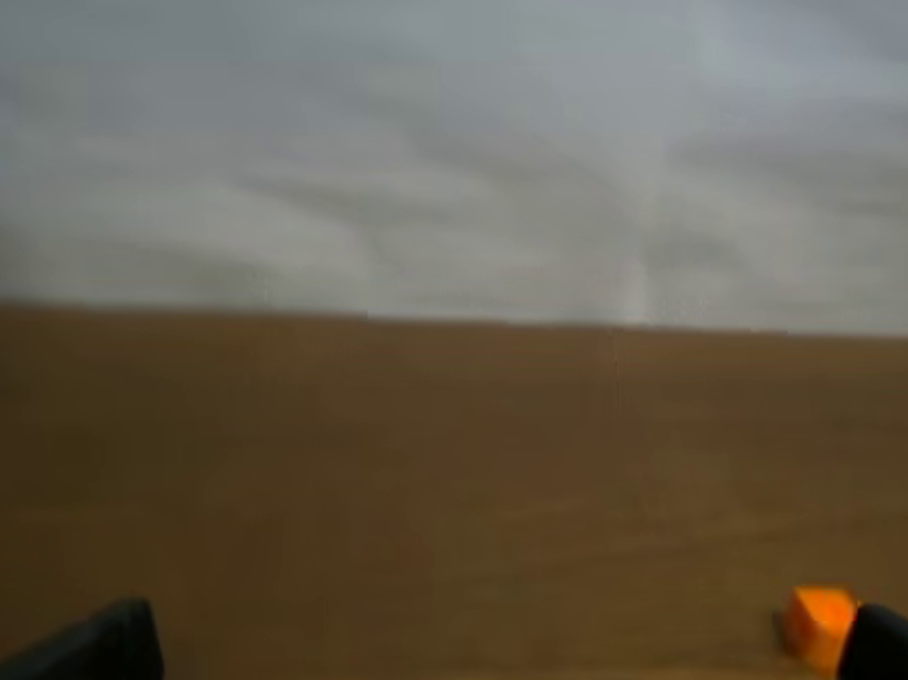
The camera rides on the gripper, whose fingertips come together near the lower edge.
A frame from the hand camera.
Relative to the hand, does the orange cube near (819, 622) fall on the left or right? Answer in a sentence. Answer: Relative to the gripper, the orange cube near (819, 622) is on the right.
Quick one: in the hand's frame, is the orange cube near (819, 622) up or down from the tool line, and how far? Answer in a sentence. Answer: The up/down offset of the orange cube near (819, 622) from the tool axis, in the gripper frame, is 17.6 cm down.
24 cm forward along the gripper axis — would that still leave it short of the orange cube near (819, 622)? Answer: No
